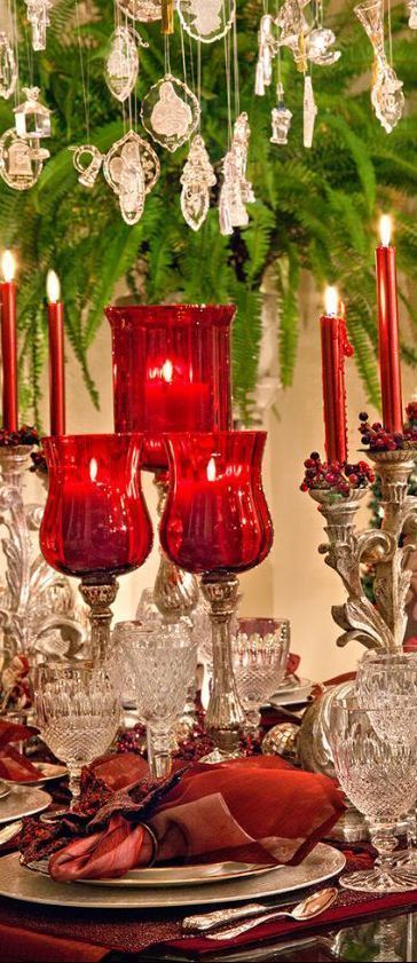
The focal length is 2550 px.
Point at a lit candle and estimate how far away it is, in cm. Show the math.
Position in the image: (387, 331)
Endpoints: (385, 214), (392, 429)
Size in pixels = √((392 − 385)² + (429 − 214)²) = 215 px
Actual size ≈ 23.7 cm
Depth = focal length × actual size ÷ size in pixels = 2550 × 23.7 ÷ 215 = 281.1 cm
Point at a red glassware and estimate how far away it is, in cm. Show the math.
Position in the image: (171, 371)
Endpoints: (160, 467), (178, 305)
Size in pixels = √((178 − 160)² + (467 − 305)²) = 163 px
Actual size ≈ 20.5 cm
Depth = focal length × actual size ÷ size in pixels = 2550 × 20.5 ÷ 163 = 320.7 cm
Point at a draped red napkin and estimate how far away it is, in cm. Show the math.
Position in the image: (187, 818)
Endpoints: (22, 838), (340, 799)
Size in pixels = √((340 − 22)² + (838 − 799)²) = 320 px
Actual size ≈ 31.4 cm
Depth = focal length × actual size ÷ size in pixels = 2550 × 31.4 ÷ 320 = 250.2 cm
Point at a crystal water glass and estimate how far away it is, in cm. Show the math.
Position in the image: (159, 681)
Endpoints: (158, 625), (162, 776)
Size in pixels = √((162 − 158)² + (776 − 625)²) = 151 px
Actual size ≈ 16.2 cm
Depth = focal length × actual size ÷ size in pixels = 2550 × 16.2 ÷ 151 = 273.6 cm
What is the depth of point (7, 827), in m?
2.726
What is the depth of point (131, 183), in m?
3.215
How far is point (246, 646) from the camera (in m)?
2.997
